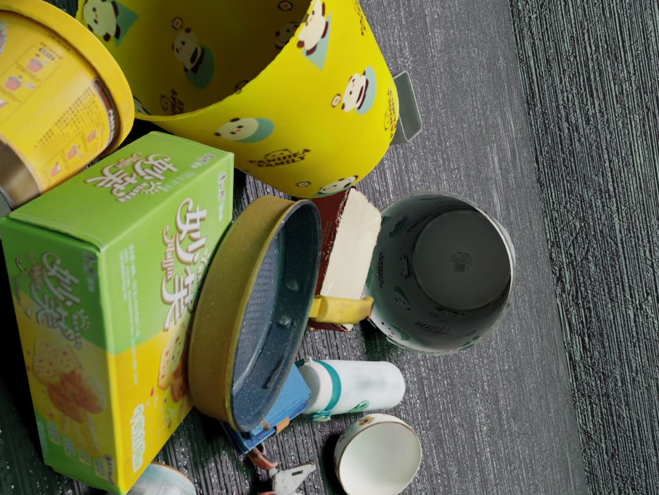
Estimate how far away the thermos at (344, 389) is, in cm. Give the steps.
Edge pixels: (310, 391), (404, 379)
True span across the line of sight: about 11.9 cm
Apparent span = sqrt((404 - 310)^2 + (391 - 379)^2) = 95 px
Focal length: about 670 px
Depth = focal length * true span / apparent span = 670 * 11.9 / 95 = 83.9 cm
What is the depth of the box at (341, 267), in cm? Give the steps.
Edge pixels: (349, 189), (344, 331)
True span across the line of sight: about 17.3 cm
Apparent span = sqrt((349 - 344)^2 + (331 - 189)^2) = 142 px
Depth = focal length * true span / apparent span = 670 * 17.3 / 142 = 81.6 cm
